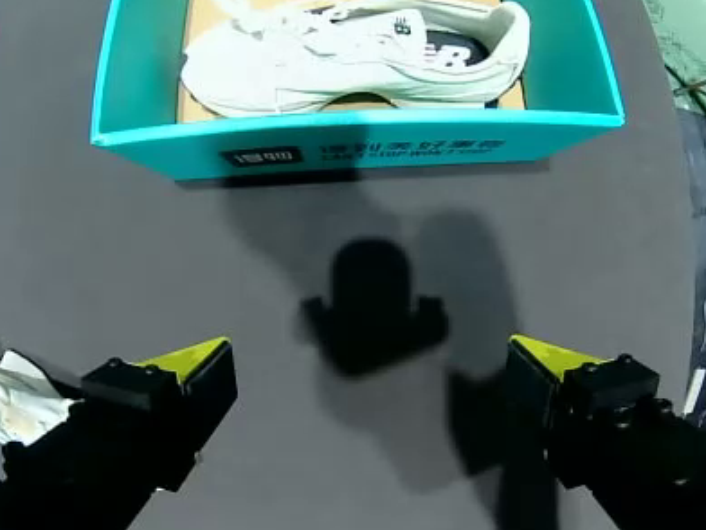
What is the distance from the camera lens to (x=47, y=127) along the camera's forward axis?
1.054 feet

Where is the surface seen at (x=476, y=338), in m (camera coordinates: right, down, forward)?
(0.118, 0.073, 0.354)

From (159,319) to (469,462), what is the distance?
1.145 feet

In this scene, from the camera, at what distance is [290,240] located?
13.42 inches

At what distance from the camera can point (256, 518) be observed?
356 mm

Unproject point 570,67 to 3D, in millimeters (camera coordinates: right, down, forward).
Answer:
(181, -158, 248)

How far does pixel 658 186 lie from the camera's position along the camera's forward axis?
1.174ft

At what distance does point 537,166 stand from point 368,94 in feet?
0.62

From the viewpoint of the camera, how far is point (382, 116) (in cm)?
20.1

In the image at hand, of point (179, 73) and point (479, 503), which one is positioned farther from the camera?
point (479, 503)

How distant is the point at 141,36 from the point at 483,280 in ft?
1.23

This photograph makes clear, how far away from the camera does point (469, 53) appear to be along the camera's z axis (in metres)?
0.28

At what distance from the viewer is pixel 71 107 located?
322mm

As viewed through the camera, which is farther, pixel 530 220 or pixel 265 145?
pixel 530 220

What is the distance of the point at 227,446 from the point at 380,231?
0.882 feet

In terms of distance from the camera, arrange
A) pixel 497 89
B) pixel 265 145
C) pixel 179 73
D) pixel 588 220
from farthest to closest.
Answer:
pixel 588 220, pixel 179 73, pixel 497 89, pixel 265 145

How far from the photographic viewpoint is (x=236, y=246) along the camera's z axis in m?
0.34

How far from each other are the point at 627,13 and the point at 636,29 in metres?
0.03

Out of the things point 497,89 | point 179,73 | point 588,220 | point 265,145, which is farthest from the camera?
point 588,220

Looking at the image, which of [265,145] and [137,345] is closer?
[265,145]

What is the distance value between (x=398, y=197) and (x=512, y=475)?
34.0 centimetres

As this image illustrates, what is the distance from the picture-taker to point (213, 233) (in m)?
0.34

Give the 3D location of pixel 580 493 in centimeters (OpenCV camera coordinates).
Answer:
(29.2, 32.0, 37.6)
